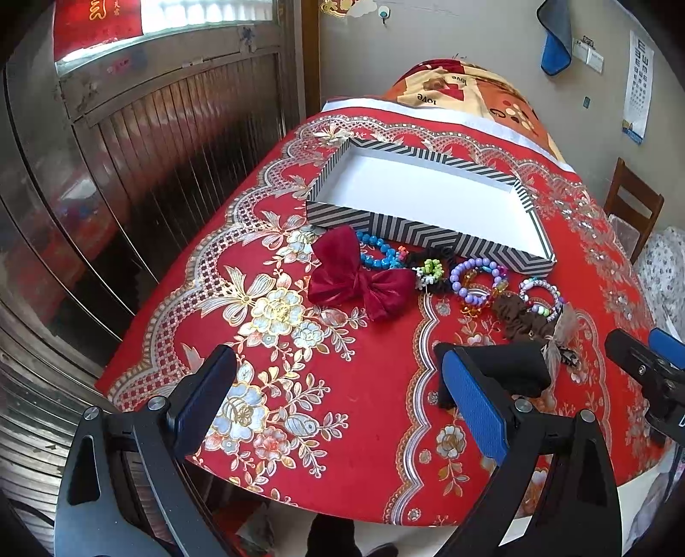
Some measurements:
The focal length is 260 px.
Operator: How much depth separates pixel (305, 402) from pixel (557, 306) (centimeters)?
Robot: 3.2 centimeters
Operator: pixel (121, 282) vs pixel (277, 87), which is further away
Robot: pixel (277, 87)
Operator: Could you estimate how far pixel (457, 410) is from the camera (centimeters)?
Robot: 19.0 centimeters
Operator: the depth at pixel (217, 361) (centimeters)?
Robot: 9.4 centimeters
